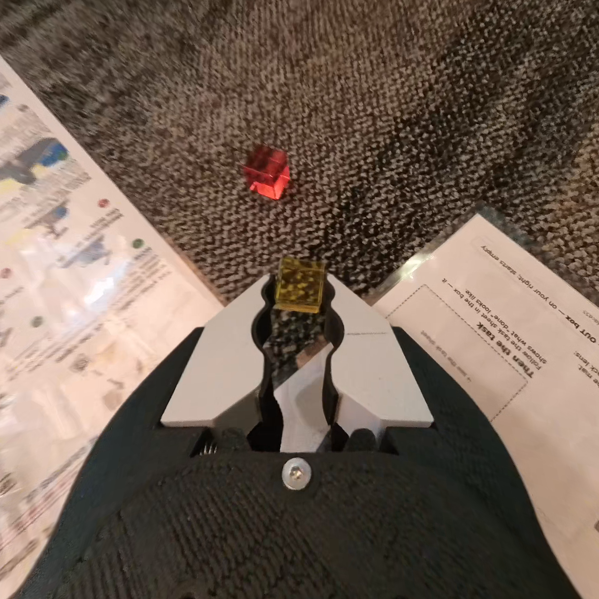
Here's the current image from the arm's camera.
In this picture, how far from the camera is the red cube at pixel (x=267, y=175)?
181 millimeters.

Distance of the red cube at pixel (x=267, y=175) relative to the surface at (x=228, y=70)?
156 millimeters.

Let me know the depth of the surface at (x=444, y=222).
189 millimeters.

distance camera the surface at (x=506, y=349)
161 millimeters.

